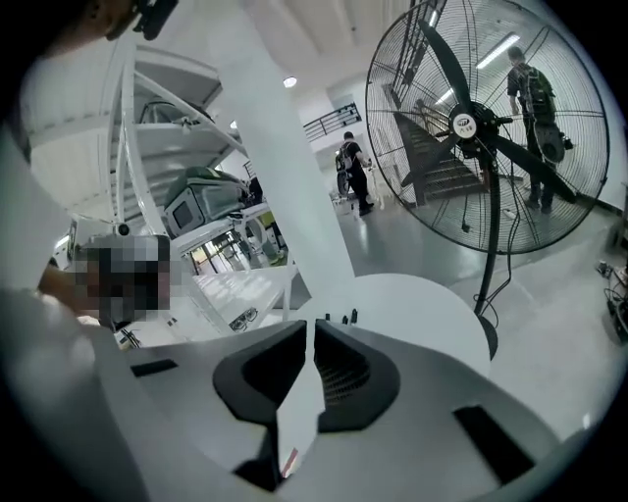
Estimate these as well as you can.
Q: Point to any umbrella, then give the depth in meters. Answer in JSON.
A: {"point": null, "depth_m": null}
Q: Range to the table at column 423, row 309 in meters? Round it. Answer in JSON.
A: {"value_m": 0.29}
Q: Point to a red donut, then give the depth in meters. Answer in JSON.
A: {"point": null, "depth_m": null}
